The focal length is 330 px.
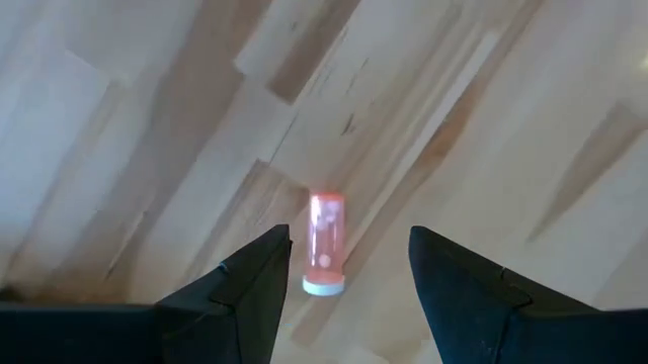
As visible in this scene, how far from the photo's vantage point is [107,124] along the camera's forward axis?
8.00 inches

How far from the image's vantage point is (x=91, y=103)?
201 millimetres

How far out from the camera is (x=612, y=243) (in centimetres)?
24.3

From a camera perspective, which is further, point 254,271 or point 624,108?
point 624,108

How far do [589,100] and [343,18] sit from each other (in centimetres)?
17.8

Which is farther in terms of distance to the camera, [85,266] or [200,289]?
[85,266]

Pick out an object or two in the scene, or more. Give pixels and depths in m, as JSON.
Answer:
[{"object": "red-orange medicine bottle", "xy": [324, 243], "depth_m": 0.221}]

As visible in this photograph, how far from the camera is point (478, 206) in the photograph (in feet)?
0.757

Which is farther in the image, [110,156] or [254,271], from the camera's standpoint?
[110,156]

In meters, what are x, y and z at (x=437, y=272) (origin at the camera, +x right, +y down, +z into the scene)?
(0.029, 0.023, 0.086)

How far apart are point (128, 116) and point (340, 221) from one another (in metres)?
0.151

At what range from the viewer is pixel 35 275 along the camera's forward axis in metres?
0.215

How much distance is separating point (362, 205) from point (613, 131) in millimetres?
185

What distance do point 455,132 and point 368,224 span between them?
86 millimetres

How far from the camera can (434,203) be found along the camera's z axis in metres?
0.228

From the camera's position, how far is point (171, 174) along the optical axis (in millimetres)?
211

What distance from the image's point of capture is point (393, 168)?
0.728 feet

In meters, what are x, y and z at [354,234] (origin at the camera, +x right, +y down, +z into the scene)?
(0.020, 0.034, 0.227)
